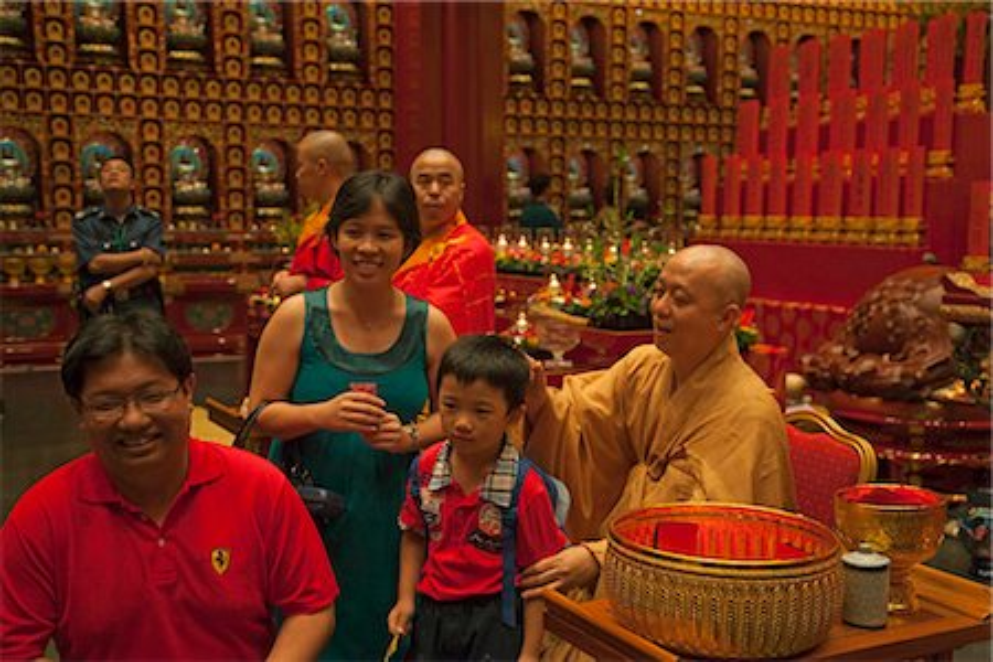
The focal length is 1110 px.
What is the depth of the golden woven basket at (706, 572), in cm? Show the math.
Edges: (600, 575), (841, 590)
Actual size: about 30.0 cm
Size in the image = sqrt((841 - 600)^2 + (590 - 575)^2) = 241 px
Depth = focal length * actual size / size in the image = 1110 * 30.0 / 241 = 138.2 cm
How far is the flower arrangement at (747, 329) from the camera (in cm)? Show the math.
Edges: (742, 313), (751, 349)
Actual size: about 14.6 cm
Size in the image = sqrt((751 - 742)^2 + (349 - 313)^2) = 37 px
Depth = focal length * actual size / size in the image = 1110 * 14.6 / 37 = 438.0 cm
